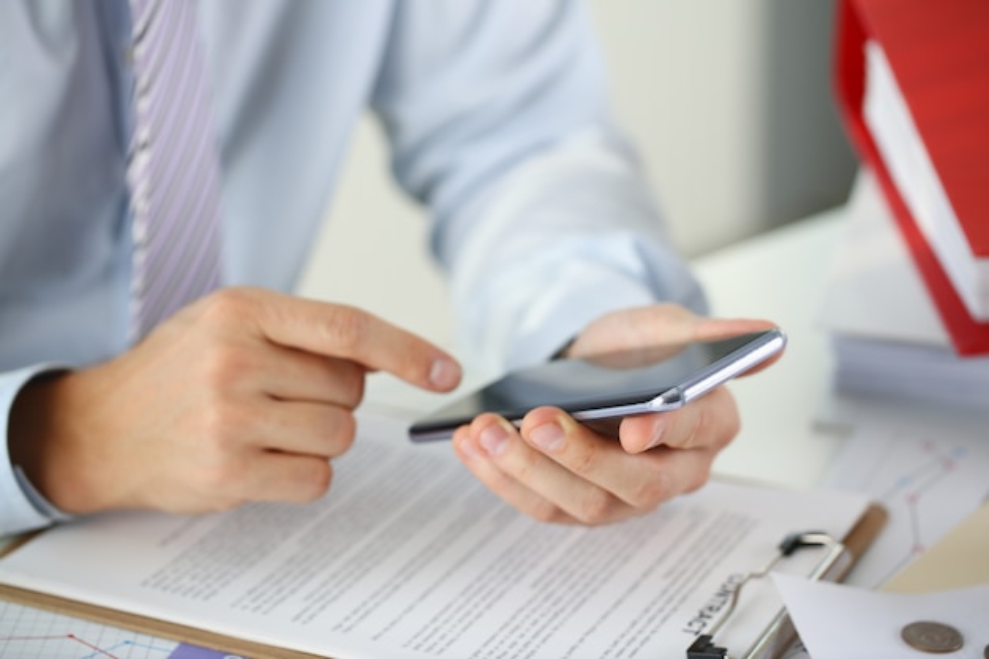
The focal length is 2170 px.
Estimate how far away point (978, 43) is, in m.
1.071
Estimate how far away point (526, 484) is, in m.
0.833
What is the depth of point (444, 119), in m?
1.188
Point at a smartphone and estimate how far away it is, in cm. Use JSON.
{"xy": [609, 383], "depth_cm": 84.5}
